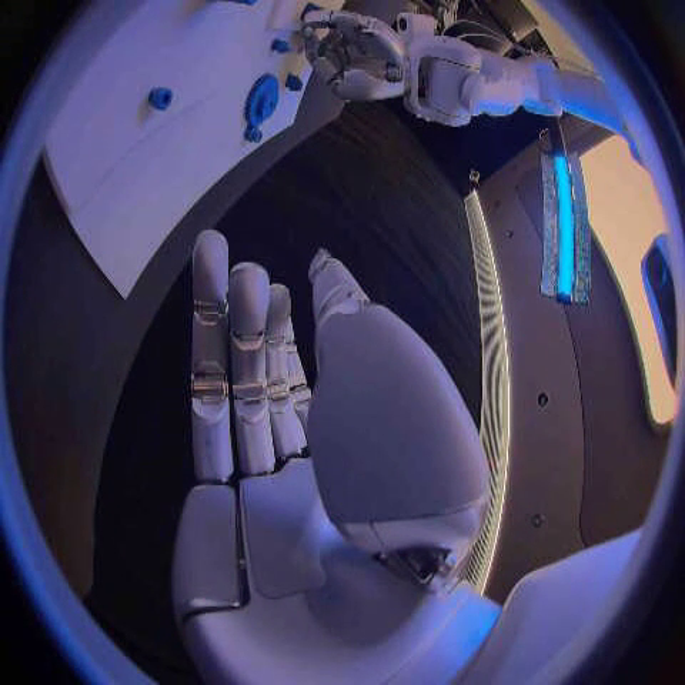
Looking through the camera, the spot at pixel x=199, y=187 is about seventeen centimetres away.
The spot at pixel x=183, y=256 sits twenty-one centimetres from the camera.
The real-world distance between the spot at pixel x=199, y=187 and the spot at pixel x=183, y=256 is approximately nine centimetres.
